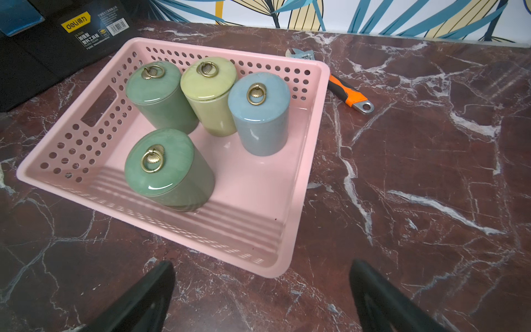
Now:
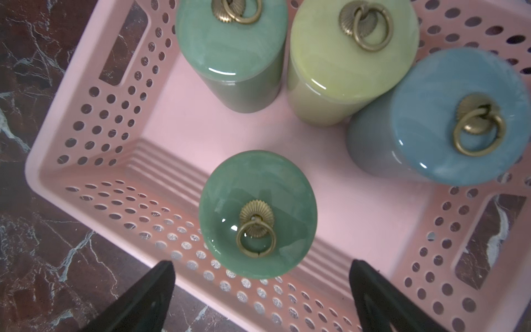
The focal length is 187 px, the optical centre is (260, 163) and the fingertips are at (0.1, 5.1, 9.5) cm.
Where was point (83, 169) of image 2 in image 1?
[56, 177]
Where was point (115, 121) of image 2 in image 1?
[86, 149]
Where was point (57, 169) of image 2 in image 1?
[39, 171]
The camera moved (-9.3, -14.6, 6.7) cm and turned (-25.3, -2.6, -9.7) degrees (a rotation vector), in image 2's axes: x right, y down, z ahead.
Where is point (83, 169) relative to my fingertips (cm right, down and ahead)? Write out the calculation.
Same point in image 1: (56, 177)
Lens distortion: small
With the camera's turn undone = (56, 177) rotated by (25.3, 2.6, 9.7) degrees = (61, 55)
Parallax in y = 55 − 169 = -114 px
Pixels from centre = 55 − 163 = -108 px
Depth = (focal length × move down − pixels from centre × move ahead) ÷ parallax = (187 × (-14.6) − (-108) × 6.7) ÷ (-114) = (-2730.2 − (-723.6)) ÷ (-114) = -2006.6 ÷ (-114) = 17.6 cm
Right of the camera = (x − centre x) × depth ÷ focal length = (83 − 260) × 17.6 ÷ 187 = -16.7 cm
Down from the camera = (y − centre y) × depth ÷ focal length = (169 − 163) × 17.6 ÷ 187 = 0.6 cm
From the fingertips = (right, down, depth) − fingertips = (-16.7, 0.6, 17.6) − (0.1, 5.1, 9.5) = (-16.8, -4.5, 8.1) cm
Would closing now pinch that exact spot? no
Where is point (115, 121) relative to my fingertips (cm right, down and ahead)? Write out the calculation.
Same point in image 1: (86, 149)
Lens distortion: small
With the camera's turn undone = (86, 149) rotated by (25.3, 2.6, 9.7) degrees = (84, 25)
Parallax in y = 25 − 121 = -96 px
Pixels from centre = 25 − 163 = -138 px
Depth = (focal length × move down − pixels from centre × move ahead) ÷ parallax = (187 × (-14.6) − (-138) × 6.7) ÷ (-96) = (-2730.2 − (-924.6)) ÷ (-96) = -1805.6 ÷ (-96) = 18.8 cm
Right of the camera ≈ -14.6 cm
Down from the camera ≈ -3.9 cm
From the fingertips = (right, down, depth) − fingertips = (-14.6, -3.9, 18.8) − (0.1, 5.1, 9.5) = (-14.7, -9.0, 9.3) cm
Would closing now pinch that exact spot? no
